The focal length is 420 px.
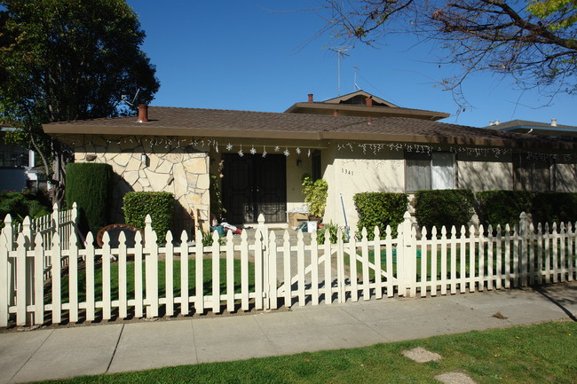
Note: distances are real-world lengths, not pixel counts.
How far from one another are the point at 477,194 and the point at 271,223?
636 cm

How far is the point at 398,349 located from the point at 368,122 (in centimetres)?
1048

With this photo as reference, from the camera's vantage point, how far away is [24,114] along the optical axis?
16.3 meters

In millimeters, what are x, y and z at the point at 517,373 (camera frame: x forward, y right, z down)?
(3590, 1969, 1568)

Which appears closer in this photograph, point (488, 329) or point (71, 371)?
point (71, 371)

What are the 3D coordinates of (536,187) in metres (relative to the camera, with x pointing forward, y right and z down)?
(13.72, 8.17, -0.15)

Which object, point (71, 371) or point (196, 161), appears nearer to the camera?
point (71, 371)

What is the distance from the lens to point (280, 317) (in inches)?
203

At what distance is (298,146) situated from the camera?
11992 millimetres

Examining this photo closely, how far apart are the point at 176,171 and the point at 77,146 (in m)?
2.43

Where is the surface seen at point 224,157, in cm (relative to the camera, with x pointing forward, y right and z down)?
(1325, -205, -110)

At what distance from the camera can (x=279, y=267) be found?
8.11m

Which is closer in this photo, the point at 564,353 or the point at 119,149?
the point at 564,353

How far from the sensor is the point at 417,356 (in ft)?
13.0

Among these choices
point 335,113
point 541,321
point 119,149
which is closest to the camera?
point 541,321

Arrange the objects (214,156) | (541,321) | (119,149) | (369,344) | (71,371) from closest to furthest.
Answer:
(71,371)
(369,344)
(541,321)
(119,149)
(214,156)

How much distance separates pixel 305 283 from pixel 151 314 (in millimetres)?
2706

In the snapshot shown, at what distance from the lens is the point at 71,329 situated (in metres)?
4.66

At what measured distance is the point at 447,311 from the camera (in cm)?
546

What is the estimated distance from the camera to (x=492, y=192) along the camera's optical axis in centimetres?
1203

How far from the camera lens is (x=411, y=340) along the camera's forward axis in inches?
172

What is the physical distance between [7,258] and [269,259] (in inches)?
117

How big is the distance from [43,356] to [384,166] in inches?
388
